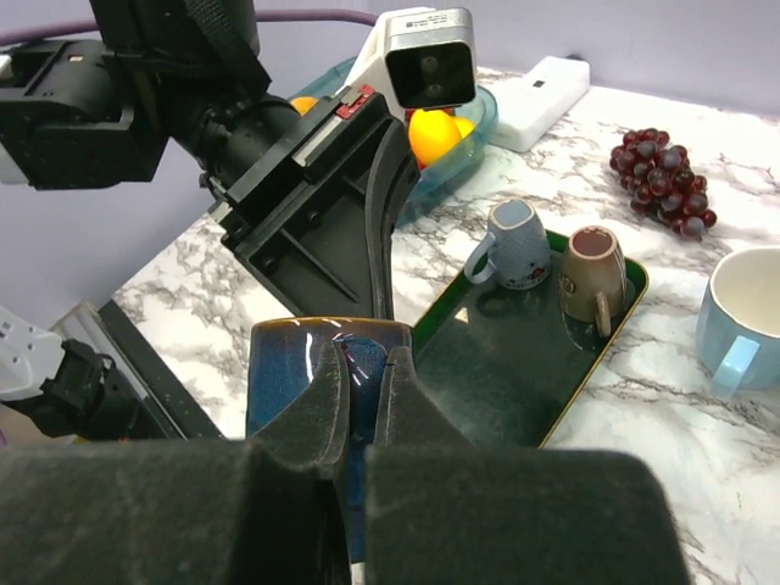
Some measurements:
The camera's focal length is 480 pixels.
Which side edge of the image is the brown cup not close to, right or left?
a. right b. left
-> b. left
If the right side of the image is trimmed away right up to the gripper, is the brown cup removed?
a. yes b. no
-> a. yes
To measure how far the mug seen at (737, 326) is from the gripper, holding the tape's zero end at the mug, which way would the tape run as seen from the camera, left or right?
a. right b. left
-> b. left
